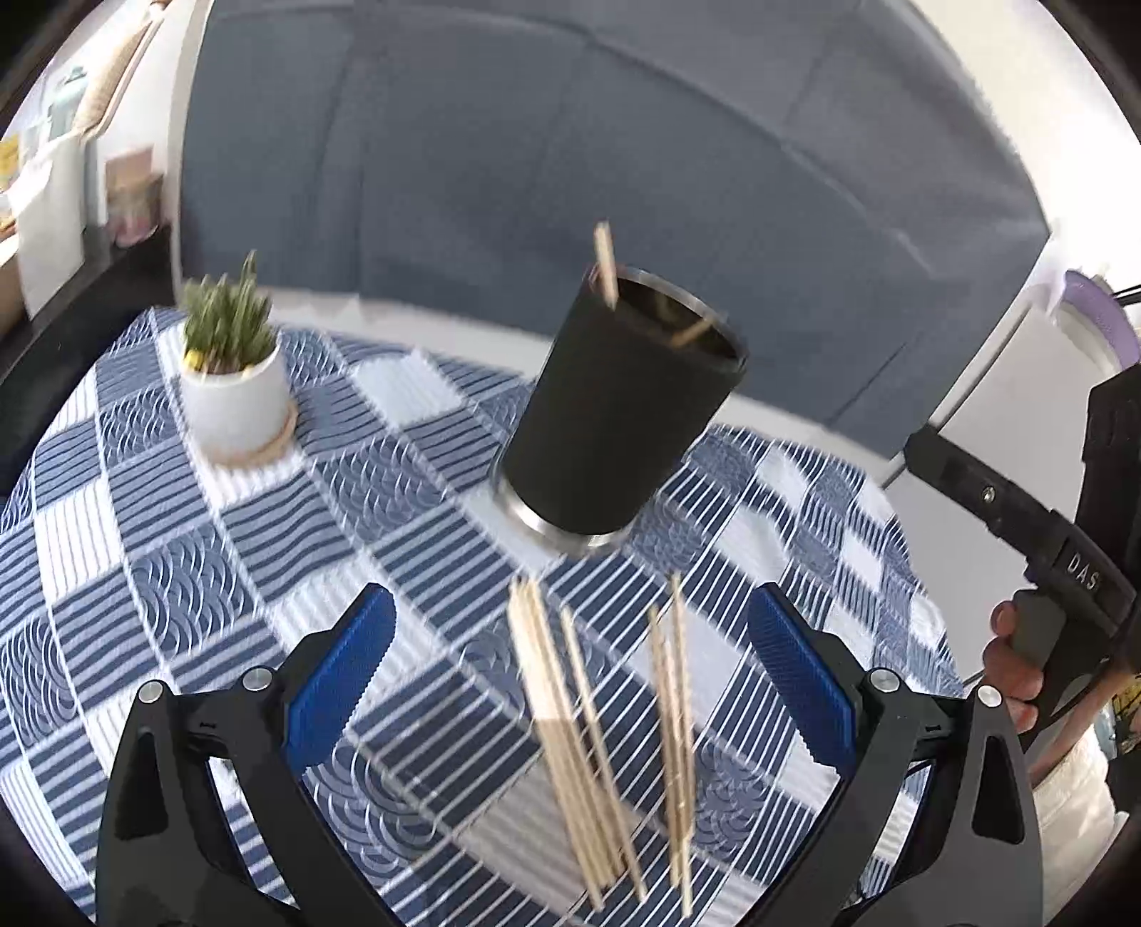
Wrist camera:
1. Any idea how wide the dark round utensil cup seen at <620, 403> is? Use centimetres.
9.6
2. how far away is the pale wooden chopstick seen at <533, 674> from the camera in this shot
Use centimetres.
22.5
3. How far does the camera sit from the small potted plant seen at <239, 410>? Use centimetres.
20.2
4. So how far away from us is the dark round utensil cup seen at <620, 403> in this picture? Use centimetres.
21.8
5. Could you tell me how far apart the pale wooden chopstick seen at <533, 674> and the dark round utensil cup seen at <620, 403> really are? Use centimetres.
15.5
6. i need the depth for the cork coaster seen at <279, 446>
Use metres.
0.247
